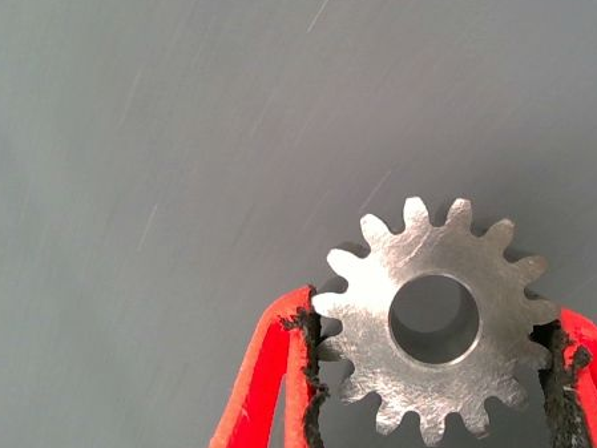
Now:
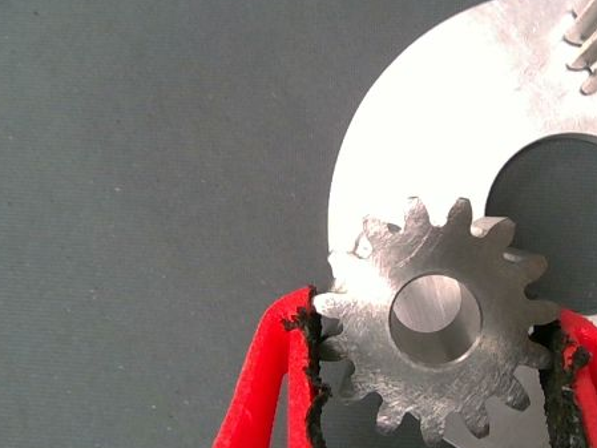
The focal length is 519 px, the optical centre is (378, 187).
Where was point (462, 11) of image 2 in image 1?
out of view
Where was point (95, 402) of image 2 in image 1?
out of view
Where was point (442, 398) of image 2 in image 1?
moved
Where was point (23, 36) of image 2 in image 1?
out of view
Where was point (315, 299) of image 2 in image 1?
on the gripper
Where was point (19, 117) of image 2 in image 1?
out of view
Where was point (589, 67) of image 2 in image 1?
out of view
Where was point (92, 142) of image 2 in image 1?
out of view
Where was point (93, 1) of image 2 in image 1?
out of view
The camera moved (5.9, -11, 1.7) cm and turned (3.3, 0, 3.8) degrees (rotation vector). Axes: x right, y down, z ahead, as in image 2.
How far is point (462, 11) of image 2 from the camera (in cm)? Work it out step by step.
Match in image 1: out of view, so can't triangulate
Depth by eye ≈ 15.6 cm
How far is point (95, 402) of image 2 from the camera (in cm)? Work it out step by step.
Match in image 1: out of view, so can't triangulate
Depth by eye ≈ 14.3 cm
